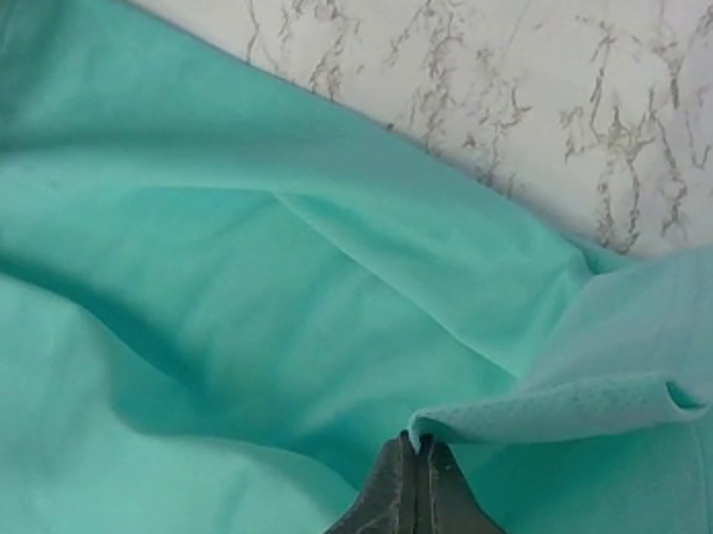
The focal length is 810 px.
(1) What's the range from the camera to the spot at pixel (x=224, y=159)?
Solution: Approximately 36.7 cm.
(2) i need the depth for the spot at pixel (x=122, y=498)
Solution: Approximately 38.4 cm.
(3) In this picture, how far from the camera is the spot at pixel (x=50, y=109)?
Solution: Approximately 44.4 cm.
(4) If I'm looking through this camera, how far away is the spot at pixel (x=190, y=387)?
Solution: Approximately 37.7 cm.
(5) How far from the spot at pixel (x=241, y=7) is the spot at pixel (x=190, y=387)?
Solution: Approximately 17.7 cm.
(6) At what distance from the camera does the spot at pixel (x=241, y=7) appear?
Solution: Approximately 38.8 cm.
